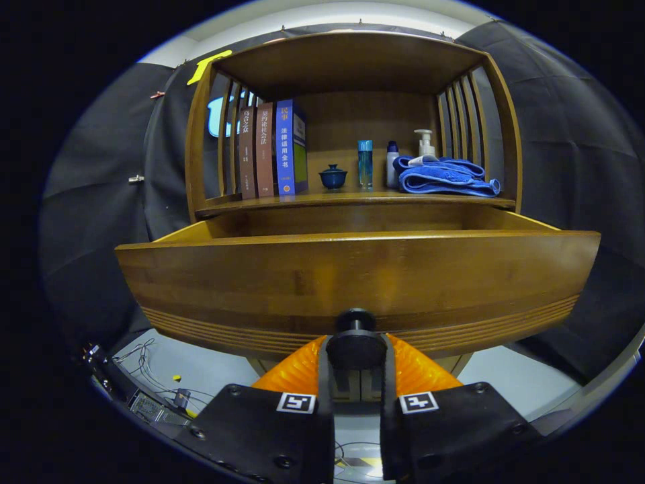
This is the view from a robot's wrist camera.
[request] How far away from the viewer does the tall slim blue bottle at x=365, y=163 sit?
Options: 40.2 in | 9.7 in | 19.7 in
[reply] 19.7 in
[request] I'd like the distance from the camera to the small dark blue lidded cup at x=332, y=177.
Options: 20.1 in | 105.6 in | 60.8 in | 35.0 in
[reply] 20.1 in
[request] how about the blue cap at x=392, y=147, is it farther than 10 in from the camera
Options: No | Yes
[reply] Yes
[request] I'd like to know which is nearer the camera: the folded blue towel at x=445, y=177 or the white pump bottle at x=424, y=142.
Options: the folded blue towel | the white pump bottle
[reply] the folded blue towel
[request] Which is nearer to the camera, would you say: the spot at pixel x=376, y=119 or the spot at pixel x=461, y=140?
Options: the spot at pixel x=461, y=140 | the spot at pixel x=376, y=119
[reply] the spot at pixel x=461, y=140
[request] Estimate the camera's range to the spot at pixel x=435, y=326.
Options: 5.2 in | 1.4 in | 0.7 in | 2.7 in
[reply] 5.2 in
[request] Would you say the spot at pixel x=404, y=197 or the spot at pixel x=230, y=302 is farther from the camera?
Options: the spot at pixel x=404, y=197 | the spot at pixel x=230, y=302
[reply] the spot at pixel x=404, y=197
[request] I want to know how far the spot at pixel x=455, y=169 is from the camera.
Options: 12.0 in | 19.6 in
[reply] 12.0 in
